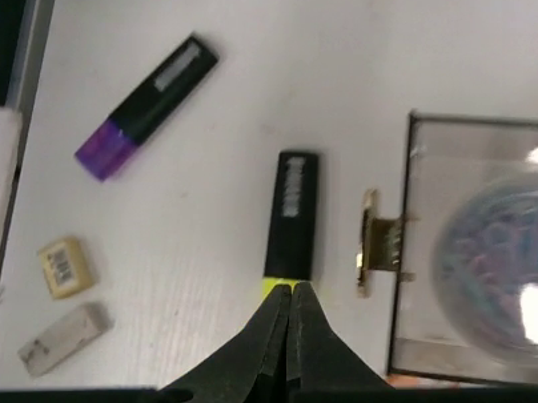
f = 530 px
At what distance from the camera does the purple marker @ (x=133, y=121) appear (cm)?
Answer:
31.2 cm.
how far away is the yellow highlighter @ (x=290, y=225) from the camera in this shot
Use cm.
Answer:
Depth: 29.3 cm.
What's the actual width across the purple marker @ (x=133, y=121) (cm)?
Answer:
About 2.5 cm.
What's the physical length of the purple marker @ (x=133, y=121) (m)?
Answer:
0.104 m, roughly.
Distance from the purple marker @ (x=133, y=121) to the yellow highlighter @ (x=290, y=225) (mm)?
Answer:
The distance is about 114 mm.
